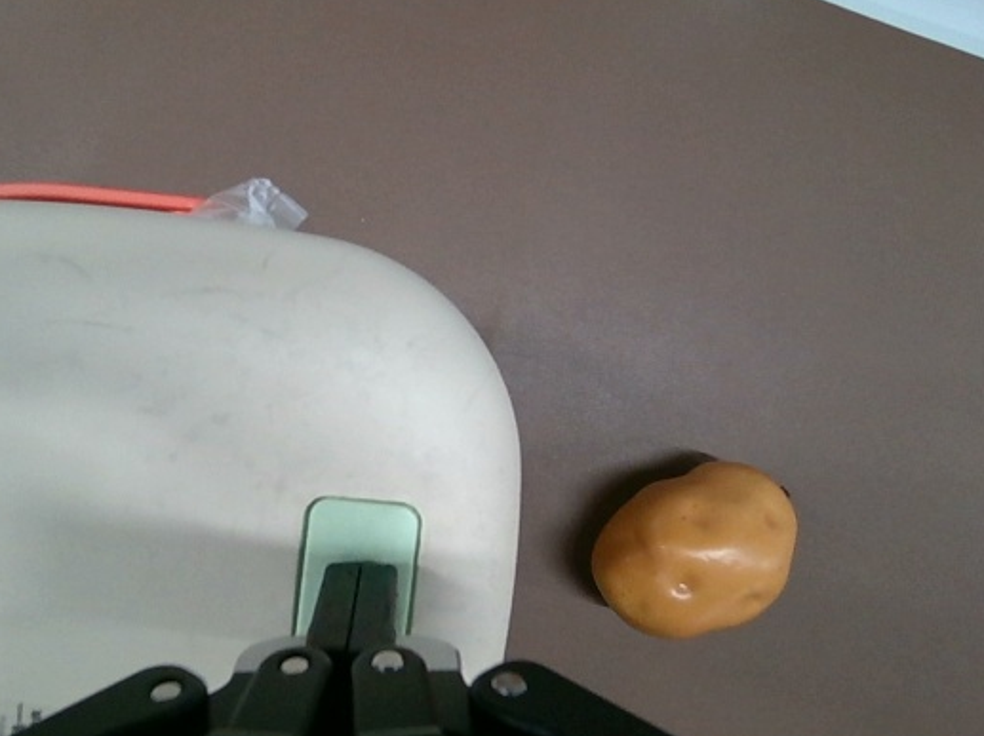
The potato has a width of four inches.
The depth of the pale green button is six inches.
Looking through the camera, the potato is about twelve inches away.
